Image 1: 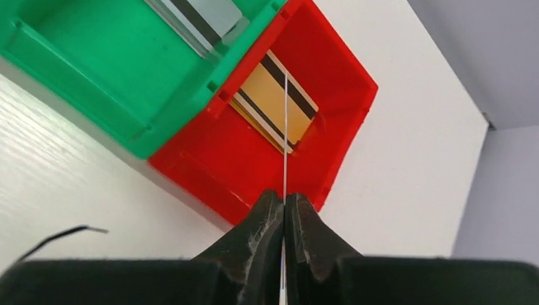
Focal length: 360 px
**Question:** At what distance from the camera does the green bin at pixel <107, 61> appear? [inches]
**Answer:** It's roughly 10.8 inches from the lens.

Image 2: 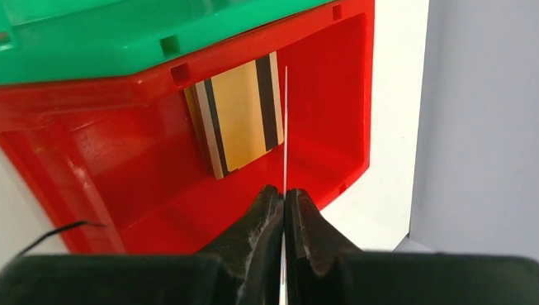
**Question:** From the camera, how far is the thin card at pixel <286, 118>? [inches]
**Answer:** I'd estimate 10.3 inches.

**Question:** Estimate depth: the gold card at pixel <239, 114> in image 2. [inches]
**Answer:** It's 9.3 inches away.

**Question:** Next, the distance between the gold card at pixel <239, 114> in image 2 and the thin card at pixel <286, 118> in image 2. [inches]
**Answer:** Just about 1.6 inches.

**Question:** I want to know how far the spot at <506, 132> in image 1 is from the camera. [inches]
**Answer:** About 24.7 inches from the camera.

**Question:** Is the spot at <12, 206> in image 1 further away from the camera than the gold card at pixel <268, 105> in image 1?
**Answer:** no

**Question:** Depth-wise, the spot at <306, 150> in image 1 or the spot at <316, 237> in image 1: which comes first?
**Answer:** Closer: the spot at <316, 237> in image 1

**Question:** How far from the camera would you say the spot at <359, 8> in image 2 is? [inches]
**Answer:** 7.2 inches.

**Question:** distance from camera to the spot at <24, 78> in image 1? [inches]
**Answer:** Depth: 9.8 inches.

